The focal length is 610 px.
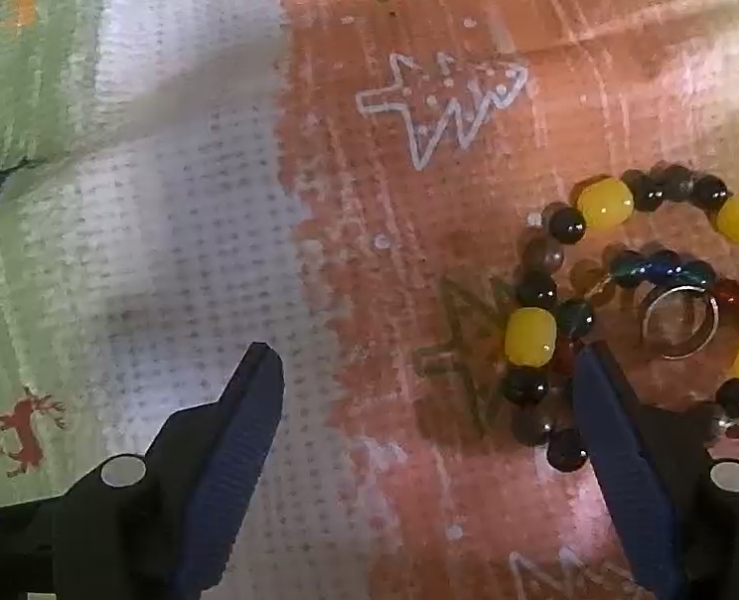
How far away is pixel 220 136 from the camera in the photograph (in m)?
0.149

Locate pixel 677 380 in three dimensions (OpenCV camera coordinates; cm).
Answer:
(7.5, 2.2, 13.6)

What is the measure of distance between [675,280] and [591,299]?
0.88 inches

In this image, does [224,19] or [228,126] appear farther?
[224,19]

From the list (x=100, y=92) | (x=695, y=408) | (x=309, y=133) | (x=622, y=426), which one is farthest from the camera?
(x=100, y=92)

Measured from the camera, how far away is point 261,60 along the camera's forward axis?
0.164 meters

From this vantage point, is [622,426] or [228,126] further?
[228,126]

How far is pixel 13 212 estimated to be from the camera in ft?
0.515

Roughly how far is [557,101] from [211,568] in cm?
12.8

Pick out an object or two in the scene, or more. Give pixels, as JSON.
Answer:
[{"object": "ring", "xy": [681, 324]}]

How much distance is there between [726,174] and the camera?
14.0 cm

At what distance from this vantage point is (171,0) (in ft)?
0.584

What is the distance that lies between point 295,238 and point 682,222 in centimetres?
9.9

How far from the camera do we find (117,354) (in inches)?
5.98

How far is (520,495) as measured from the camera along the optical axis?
135 mm

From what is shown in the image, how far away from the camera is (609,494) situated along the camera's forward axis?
0.094 meters

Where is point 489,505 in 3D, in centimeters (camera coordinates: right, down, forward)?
(2.7, 4.8, 13.5)

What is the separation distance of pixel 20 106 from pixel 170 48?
60 mm
